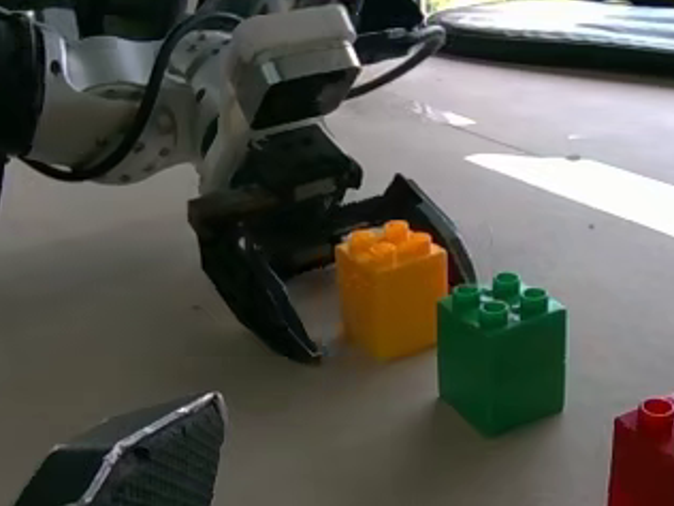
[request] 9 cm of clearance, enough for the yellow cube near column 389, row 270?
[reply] Yep.
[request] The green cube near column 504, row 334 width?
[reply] About 4.2 cm.
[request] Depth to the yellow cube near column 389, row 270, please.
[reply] About 30.4 cm.
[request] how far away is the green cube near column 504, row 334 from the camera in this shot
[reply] About 26.0 cm.
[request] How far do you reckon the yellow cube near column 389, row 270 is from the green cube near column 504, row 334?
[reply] About 6.2 cm.
